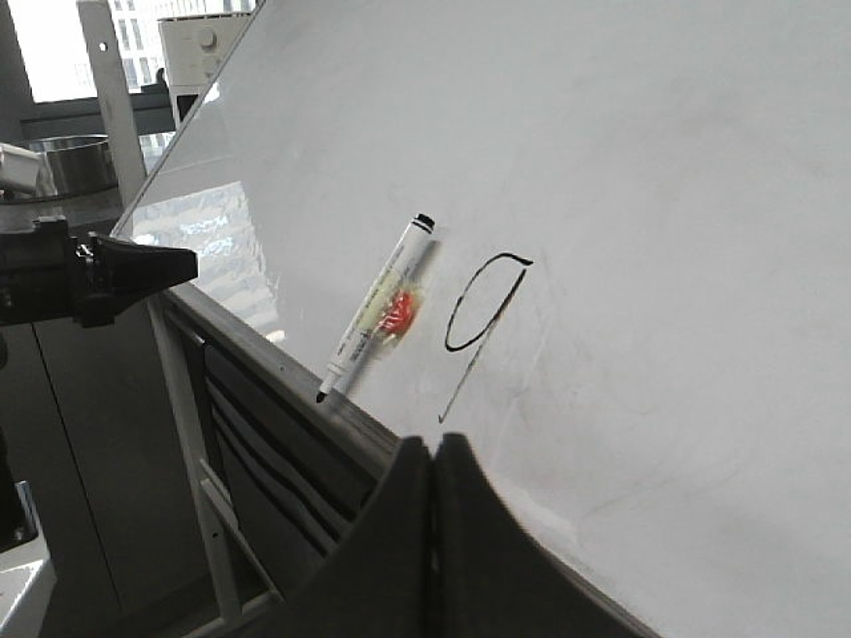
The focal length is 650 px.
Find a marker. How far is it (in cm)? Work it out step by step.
Position in the image: (408, 251)
Opposite edges: (318, 402), (429, 218)
Size in pixels = √((429 - 318)² + (402 - 218)²) = 215 px
Actual size ≈ 13.8 cm
Depth = focal length × actual size / size in pixels = 650 × 13.8 / 215 = 41.7 cm
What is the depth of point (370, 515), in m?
0.09
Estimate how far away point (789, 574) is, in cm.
23.1
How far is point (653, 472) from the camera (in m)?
0.28
